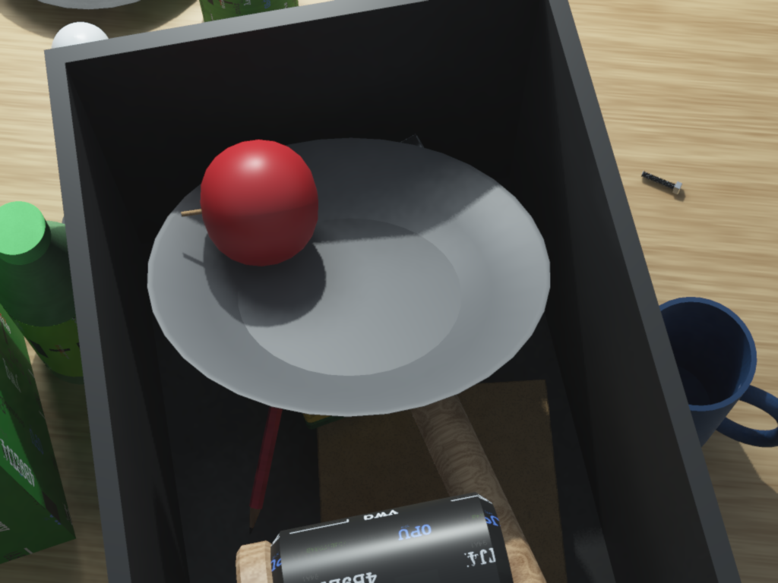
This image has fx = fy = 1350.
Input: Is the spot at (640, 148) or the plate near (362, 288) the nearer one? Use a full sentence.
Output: In the comparison between the spot at (640, 148) and the plate near (362, 288), the closer to the camera is the plate near (362, 288).
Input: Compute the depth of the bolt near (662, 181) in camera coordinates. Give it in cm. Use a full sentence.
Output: In this image, the depth of the bolt near (662, 181) is roughly 87.8 cm.
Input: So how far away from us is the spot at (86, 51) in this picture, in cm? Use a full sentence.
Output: The distance from the camera to the spot at (86, 51) is 66.6 cm.
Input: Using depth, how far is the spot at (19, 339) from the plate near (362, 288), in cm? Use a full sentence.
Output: The segment joining the spot at (19, 339) and the plate near (362, 288) has a length of 25.2 cm.
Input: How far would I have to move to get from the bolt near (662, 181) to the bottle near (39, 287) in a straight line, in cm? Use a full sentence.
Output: Going straight from the bolt near (662, 181) to the bottle near (39, 287) covers 40.3 cm.
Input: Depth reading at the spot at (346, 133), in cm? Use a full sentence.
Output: The spot at (346, 133) is at a depth of 78.5 cm.
